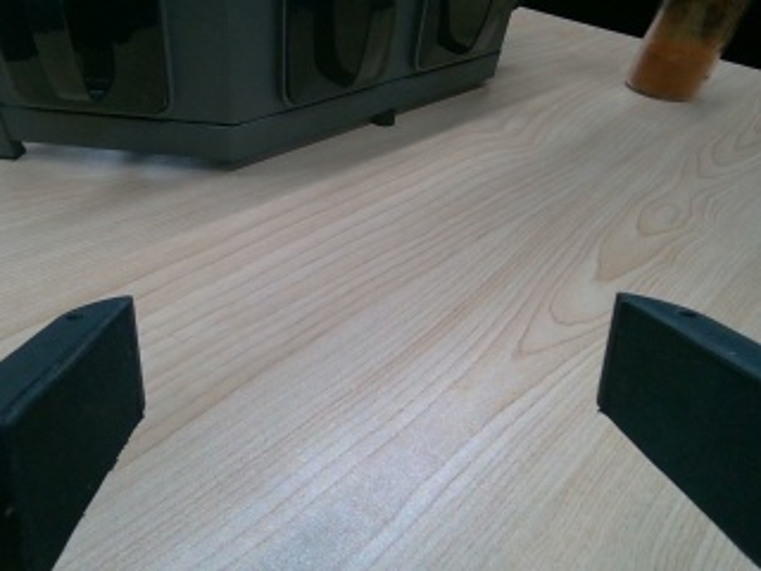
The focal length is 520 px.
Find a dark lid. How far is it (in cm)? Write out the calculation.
Location: (681, 60)
Opposite edges: (653, 26), (717, 58)
Apparent size = √((717 − 653)² + (58 − 26)²) = 72 px
True size ≈ 5.6 cm
Distance = focal length × true size / apparent size = 520 × 5.6 / 72 = 40.4 cm
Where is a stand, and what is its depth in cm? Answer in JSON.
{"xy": [229, 72], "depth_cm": 26.0}
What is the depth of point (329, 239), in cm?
25.9
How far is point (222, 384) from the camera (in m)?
0.186
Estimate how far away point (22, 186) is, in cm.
28.0
